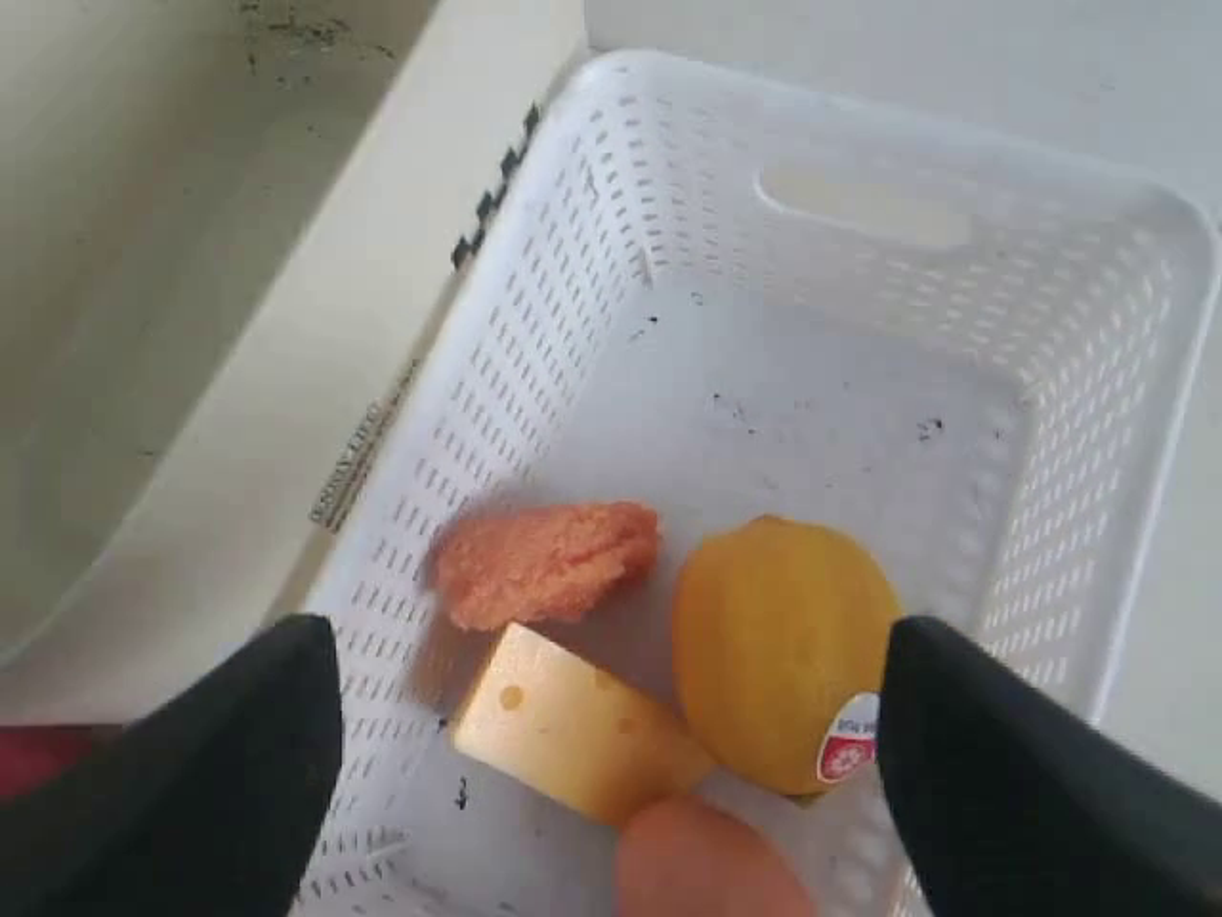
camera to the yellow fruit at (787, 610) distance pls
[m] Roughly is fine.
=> Approx. 0.21 meters.
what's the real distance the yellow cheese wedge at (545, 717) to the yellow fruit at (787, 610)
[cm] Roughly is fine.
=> Approx. 6 centimeters.
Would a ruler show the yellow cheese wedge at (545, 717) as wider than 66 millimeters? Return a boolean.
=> False
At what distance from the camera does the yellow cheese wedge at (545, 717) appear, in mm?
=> Approx. 227 millimeters.
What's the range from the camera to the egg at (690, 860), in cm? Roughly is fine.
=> Approx. 22 centimeters.
